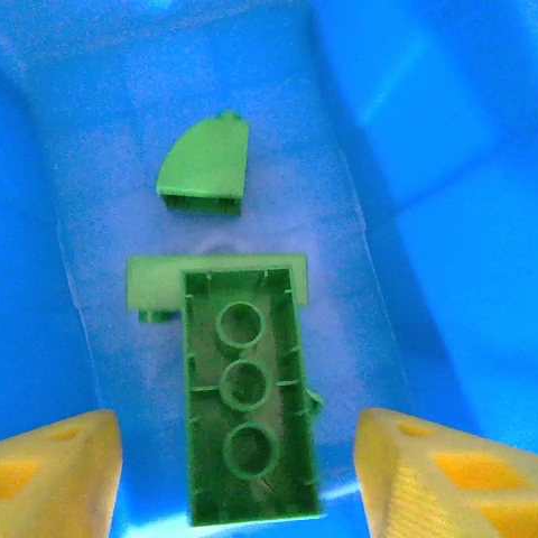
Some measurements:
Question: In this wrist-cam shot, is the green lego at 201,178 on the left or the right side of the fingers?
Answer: Left

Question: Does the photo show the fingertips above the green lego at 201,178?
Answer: No

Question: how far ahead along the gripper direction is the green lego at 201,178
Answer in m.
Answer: Approximately 0.086 m

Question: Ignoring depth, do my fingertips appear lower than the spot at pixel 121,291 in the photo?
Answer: Yes

